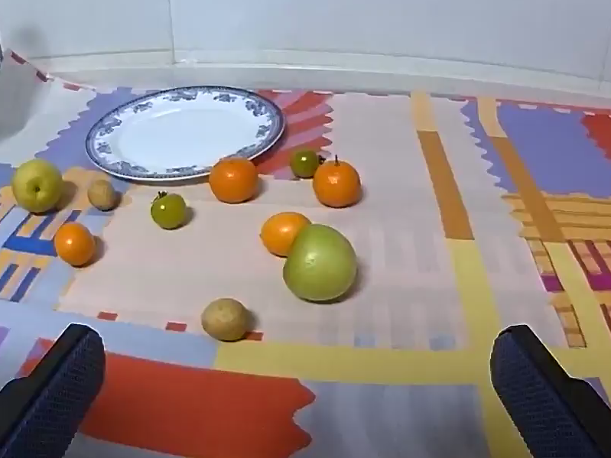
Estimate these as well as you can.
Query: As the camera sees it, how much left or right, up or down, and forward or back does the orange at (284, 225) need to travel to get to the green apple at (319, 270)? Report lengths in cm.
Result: 2.2 cm right, 2.3 cm down and 4.8 cm back
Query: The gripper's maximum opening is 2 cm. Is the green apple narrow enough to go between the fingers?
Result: No
